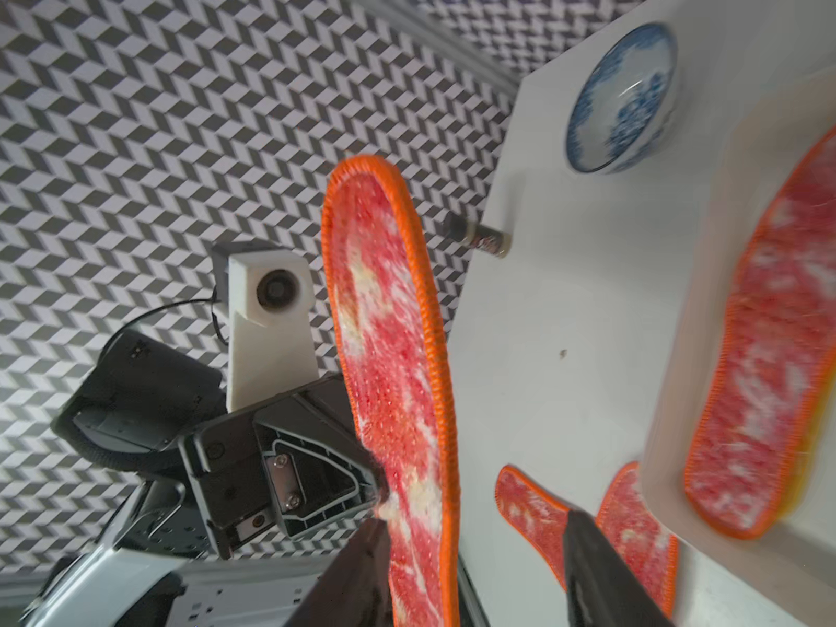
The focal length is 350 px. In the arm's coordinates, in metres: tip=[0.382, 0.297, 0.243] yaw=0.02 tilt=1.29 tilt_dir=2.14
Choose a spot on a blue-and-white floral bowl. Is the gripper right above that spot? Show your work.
Blue-and-white floral bowl: pixel (622, 112)
Going straight down, the gripper lands at: (811, 530)
Error right in the image ≈ -0.009 m
Error up in the image ≈ 0.347 m
Image right, in the arm's axes = (cos(yaw), sin(yaw)) = (cos(0.02), sin(0.02)) = (1.000, 0.020)
Image up, in the arm's axes = (-sin(yaw), cos(yaw)) = (-0.020, 1.000)
Move = error right × image right + error up × image up = -0.009 × (1.000, 0.020) + 0.347 × (-0.020, 1.000) = (-0.016, 0.347) m
New position = tip + move = (0.382, 0.297) + (-0.016, 0.347) = (0.366, 0.644) m
Length of the move = √((-0.016)² + 0.347²) = 0.347 m
Lined up (within 0.02 m)? 0.347 ≥ 0.02, so no
